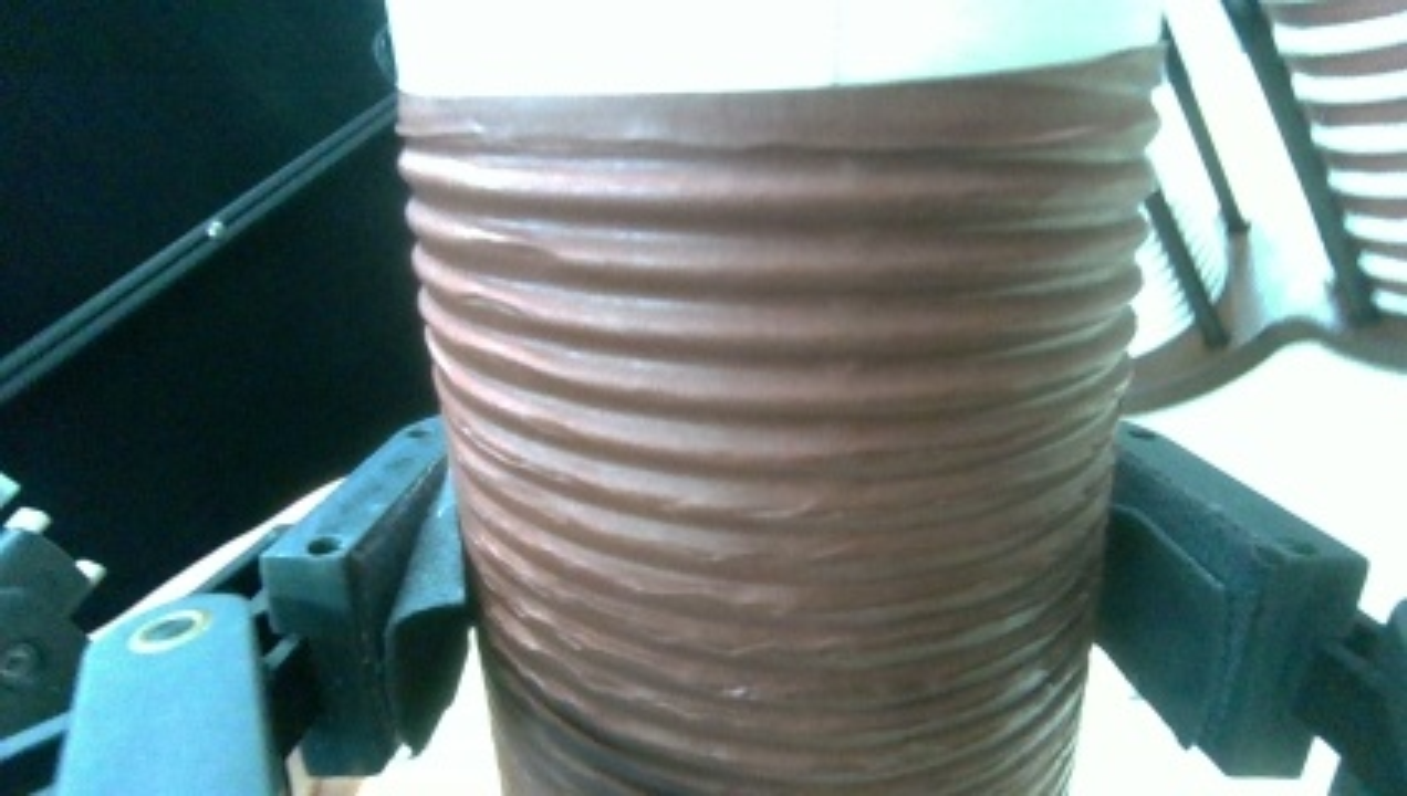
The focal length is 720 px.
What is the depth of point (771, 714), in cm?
6.0
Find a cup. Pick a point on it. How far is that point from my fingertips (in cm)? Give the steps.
Where the fingertips would meet: at (759, 440), depth ≈ 11.2 cm
Cup: at (781, 449), depth ≈ 5.3 cm
Ahead = object depth - fingertip depth = 5.3 - 11.2 = -5.9 cm
Right of the fingertips ≈ -0.3 cm
Down from the fingertips ≈ -0.3 cm
Straight-line distance = √(ahead² + right² + down²) = √((-5.9)² + (-0.3)² + (-0.3)²) = 5.9 cm
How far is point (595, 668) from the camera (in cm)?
6.3
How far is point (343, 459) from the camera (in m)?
1.42
